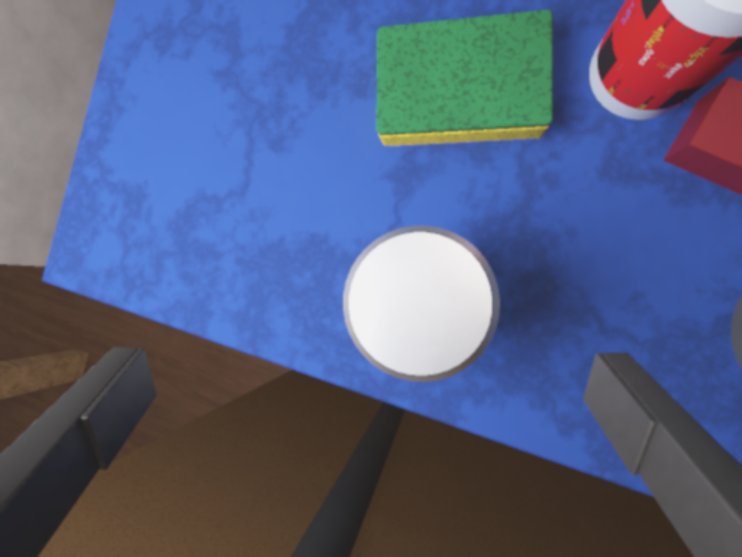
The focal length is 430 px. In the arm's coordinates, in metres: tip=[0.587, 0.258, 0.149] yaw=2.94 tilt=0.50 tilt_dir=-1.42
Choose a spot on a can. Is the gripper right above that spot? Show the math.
Can: pixel (420, 303)
Where the gripper would land: (410, 331)
Offset right in the picture ≈ 0.004 m
Offset up in the picture ≈ 0.013 m
Picture right, in the arm's axes = (cos(yaw), sin(yaw)) = (cos(2.94), sin(2.94)) = (-0.980, 0.200)
Picture up, in the arm's axes = (-sin(yaw), cos(yaw)) = (-0.200, -0.980)
Move = offset right × picture right + offset up × picture up = 0.004 × (-0.980, 0.200) + 0.013 × (-0.200, -0.980) = (-0.007, -0.012) m
Goal = tip + move = (0.587, 0.258) + (-0.007, -0.012) = (0.580, 0.246) m
Distance to move = √((-0.007)² + (-0.012)²) = 0.014 m
Lined up (within 0.02 m)? 0.014 < 0.02, so yes
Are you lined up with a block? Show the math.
Block: pixel (713, 138)
Where the gripper would land: (410, 331)
Offset right in the picture ≈ 0.167 m
Offset up in the picture ≈ 0.108 m
Picture right, in the arm's axes = (cos(yaw), sin(yaw)) = (cos(2.94), sin(2.94)) = (-0.980, 0.200)
Picture up, in the arm's axes = (-sin(yaw), cos(yaw)) = (-0.200, -0.980)
Move = offset right × picture right + offset up × picture up = 0.167 × (-0.980, 0.200) + 0.108 × (-0.200, -0.980) = (-0.185, -0.072) m
Goal = tip + move = (0.587, 0.258) + (-0.185, -0.072) = (0.402, 0.186) m
Distance to move = √((-0.185)² + (-0.072)²) = 0.199 m
Lined up (within 0.02 m)? 0.199 ≥ 0.02, so no
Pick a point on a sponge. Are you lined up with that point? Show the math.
Sponge: pixel (465, 79)
Where the gripper would land: (410, 331)
Offset right in the picture ≈ 0.027 m
Offset up in the picture ≈ 0.156 m
Picture right, in the arm's axes = (cos(yaw), sin(yaw)) = (cos(2.94), sin(2.94)) = (-0.980, 0.200)
Picture up, in the arm's axes = (-sin(yaw), cos(yaw)) = (-0.200, -0.980)
Move = offset right × picture right + offset up × picture up = 0.027 × (-0.980, 0.200) + 0.156 × (-0.200, -0.980) = (-0.058, -0.147) m
Goal = tip + move = (0.587, 0.258) + (-0.058, -0.147) = (0.529, 0.111) m
Distance to move = √((-0.058)² + (-0.147)²) = 0.158 m
Lined up (within 0.02 m)? 0.158 ≥ 0.02, so no
